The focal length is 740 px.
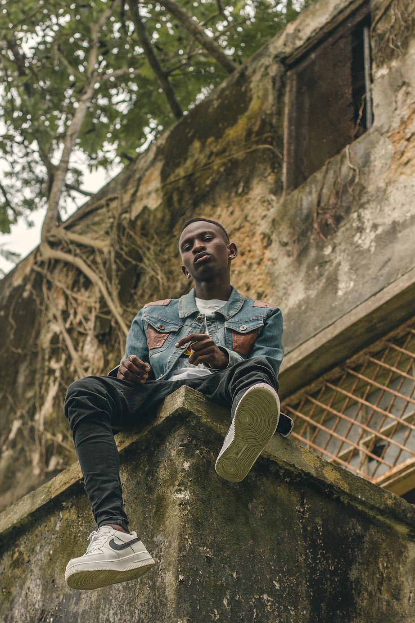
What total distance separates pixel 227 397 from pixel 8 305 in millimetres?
5243

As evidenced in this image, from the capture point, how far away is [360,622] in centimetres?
256

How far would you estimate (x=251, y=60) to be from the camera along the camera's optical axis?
237 inches

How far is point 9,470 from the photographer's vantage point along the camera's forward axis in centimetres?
623

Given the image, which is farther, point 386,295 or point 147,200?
point 147,200

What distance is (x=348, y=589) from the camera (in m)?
2.59

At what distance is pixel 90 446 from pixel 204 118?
431 centimetres

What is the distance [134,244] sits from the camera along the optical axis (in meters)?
6.13

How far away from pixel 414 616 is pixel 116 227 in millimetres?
4366

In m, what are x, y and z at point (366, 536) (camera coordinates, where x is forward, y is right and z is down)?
(2.78, 0.59, 0.84)

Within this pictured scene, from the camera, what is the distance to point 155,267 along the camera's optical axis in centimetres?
578

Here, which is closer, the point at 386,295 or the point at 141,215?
the point at 386,295

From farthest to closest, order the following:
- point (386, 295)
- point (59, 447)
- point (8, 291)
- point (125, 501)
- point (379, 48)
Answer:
point (8, 291) > point (59, 447) > point (379, 48) > point (386, 295) > point (125, 501)

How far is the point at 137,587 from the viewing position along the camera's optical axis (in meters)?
2.27

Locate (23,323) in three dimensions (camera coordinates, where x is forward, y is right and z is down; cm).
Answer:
(698, -174, 11)

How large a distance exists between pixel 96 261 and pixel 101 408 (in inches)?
160

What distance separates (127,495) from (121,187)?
181 inches

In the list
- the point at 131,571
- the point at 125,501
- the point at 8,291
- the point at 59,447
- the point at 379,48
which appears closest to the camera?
the point at 131,571

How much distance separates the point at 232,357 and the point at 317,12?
3927 millimetres

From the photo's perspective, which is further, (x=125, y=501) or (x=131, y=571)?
(x=125, y=501)

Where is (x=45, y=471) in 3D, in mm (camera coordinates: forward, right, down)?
(5816, -1268, 1256)

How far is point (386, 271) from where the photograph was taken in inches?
164

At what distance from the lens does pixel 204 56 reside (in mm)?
7760
